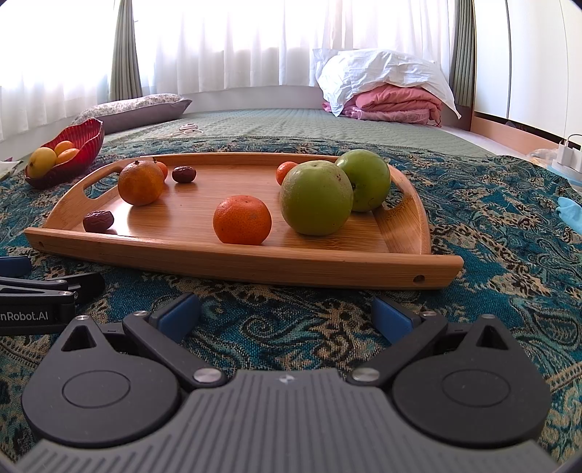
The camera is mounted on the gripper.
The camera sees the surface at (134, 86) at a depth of 139.1 centimetres.
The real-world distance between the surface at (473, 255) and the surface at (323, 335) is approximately 14.6 centimetres.
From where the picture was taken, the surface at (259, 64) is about 144.2 centimetres away.
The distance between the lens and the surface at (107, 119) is 107.3 centimetres.
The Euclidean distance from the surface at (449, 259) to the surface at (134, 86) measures 193.0 centimetres.
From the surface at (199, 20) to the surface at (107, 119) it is 88.0 centimetres.
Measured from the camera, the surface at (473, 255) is 18.6 centimetres away.
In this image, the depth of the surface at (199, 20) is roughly 128.1 centimetres.
